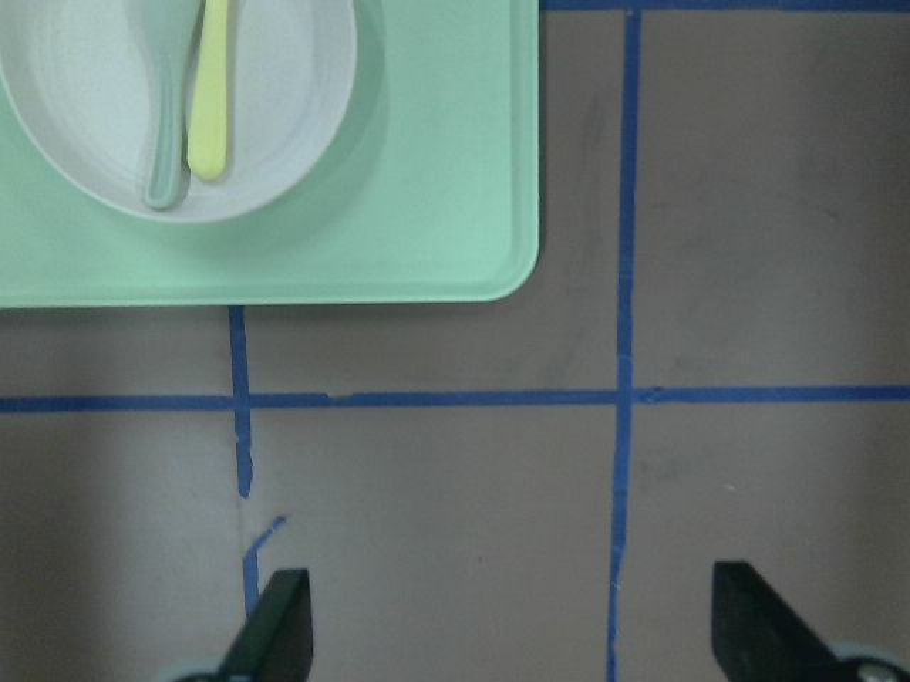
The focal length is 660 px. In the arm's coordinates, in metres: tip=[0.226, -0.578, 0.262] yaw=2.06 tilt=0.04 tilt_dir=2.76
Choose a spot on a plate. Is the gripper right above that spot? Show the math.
Plate: at (74, 70)
Spot straight below the gripper: (469, 398)
Error right in the picture ≈ -0.229 m
Error up in the picture ≈ 0.204 m
Picture right, in the arm's axes = (cos(yaw), sin(yaw)) = (cos(2.06), sin(2.06)) = (-0.470, 0.883)
Picture up, in the arm's axes = (-sin(yaw), cos(yaw)) = (-0.883, -0.470)
Move = error right × picture right + error up × picture up = -0.229 × (-0.470, 0.883) + 0.204 × (-0.883, -0.470) = (-0.073, -0.298) m
Target = tip + move = (0.226, -0.578) + (-0.073, -0.298) = (0.153, -0.876) m
Length of the move = √((-0.073)² + (-0.298)²) = 0.307 m
Lined up (within 0.02 m)? 0.307 ≥ 0.02, so no
